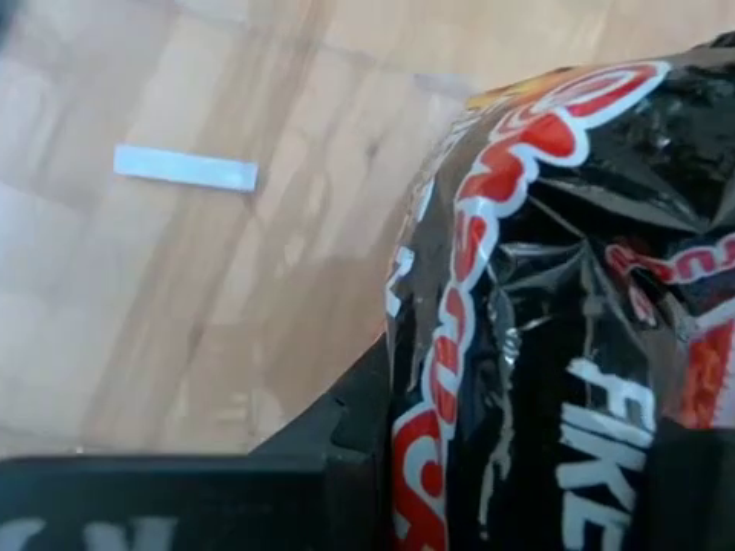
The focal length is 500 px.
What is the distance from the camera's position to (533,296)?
0.195ft

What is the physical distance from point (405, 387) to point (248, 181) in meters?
0.109

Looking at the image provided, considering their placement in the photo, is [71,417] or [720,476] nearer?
[720,476]

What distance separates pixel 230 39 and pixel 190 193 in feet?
0.173

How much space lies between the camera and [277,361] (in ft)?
0.507

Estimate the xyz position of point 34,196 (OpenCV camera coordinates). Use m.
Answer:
(-0.100, -0.024, 0.153)

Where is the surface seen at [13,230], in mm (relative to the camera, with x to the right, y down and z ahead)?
(-105, -13, 152)

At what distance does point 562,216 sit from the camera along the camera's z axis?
63mm

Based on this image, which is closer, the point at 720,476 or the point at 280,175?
the point at 720,476

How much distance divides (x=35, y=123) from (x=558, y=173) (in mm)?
159

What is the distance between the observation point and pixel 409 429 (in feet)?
0.219

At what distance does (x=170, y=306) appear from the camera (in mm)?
153

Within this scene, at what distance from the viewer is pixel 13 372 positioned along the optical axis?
14.8cm

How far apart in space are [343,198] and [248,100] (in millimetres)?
44

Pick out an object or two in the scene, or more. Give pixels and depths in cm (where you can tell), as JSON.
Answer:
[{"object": "black-and-red Maruchan noodle packet", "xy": [594, 260]}, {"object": "crinkled wrapper", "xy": [518, 414], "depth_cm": 5.7}]

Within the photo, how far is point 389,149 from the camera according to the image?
0.538 ft

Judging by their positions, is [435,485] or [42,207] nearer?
[435,485]

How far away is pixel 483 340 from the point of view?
61mm
